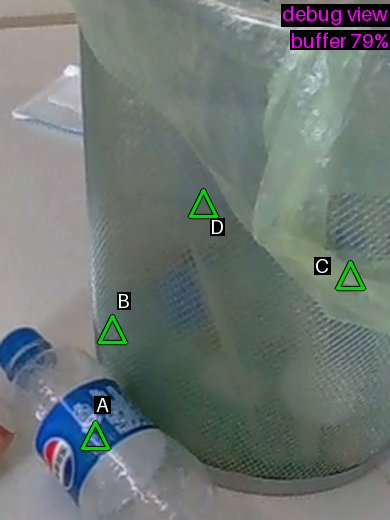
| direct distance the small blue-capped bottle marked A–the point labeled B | 6.1 centimetres. |
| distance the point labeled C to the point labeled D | 6.4 centimetres. |
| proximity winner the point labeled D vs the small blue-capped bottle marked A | The point labeled D. |
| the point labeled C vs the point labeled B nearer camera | The point labeled C. |
